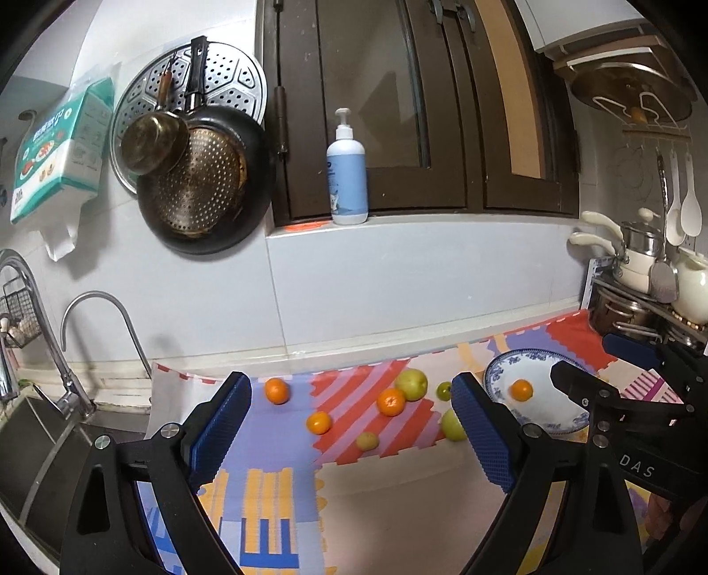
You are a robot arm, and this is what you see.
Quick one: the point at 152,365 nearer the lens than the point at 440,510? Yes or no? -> no
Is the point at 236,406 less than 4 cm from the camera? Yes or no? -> no
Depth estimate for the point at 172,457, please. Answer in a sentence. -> Measured from the camera, the point at 172,457 is 5.6 cm away.
